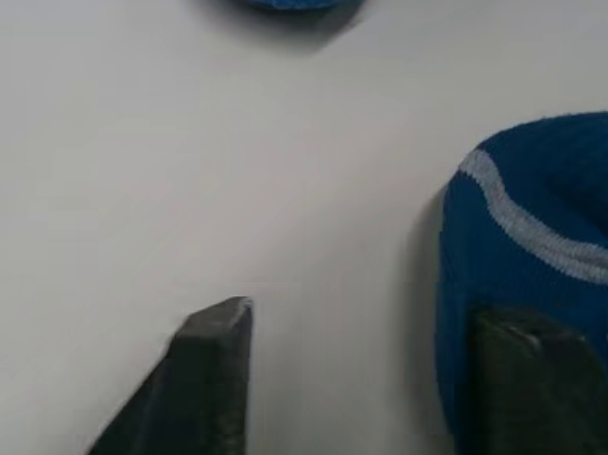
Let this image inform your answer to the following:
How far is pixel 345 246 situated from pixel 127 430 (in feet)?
0.210

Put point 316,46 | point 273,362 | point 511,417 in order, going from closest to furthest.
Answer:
point 511,417 < point 273,362 < point 316,46

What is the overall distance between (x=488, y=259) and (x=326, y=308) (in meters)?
0.030

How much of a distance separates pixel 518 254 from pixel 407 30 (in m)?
0.082

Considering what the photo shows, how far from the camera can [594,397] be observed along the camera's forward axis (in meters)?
0.065

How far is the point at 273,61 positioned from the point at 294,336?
0.257 ft

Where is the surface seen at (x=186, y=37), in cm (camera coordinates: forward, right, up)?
(16.1, -3.0, 4.8)

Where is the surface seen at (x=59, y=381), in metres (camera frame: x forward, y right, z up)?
(0.100, -0.040, -0.025)

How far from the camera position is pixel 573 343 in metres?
0.073

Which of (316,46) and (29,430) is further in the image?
(316,46)

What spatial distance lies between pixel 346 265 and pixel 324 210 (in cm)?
1.4

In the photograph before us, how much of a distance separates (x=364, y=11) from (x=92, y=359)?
0.390ft

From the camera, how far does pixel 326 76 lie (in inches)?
6.09

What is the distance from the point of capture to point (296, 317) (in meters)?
0.110

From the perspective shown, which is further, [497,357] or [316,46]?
[316,46]

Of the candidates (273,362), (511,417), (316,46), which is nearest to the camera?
(511,417)

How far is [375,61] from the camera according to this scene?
160mm

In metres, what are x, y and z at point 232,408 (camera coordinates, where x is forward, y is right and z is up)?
(0.077, -0.009, -0.022)

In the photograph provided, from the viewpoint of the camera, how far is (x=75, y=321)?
0.108m

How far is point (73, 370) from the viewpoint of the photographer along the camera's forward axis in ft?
0.334

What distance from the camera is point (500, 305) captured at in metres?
0.093

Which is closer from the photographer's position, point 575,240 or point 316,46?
point 575,240

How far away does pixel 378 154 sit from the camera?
13.8 centimetres
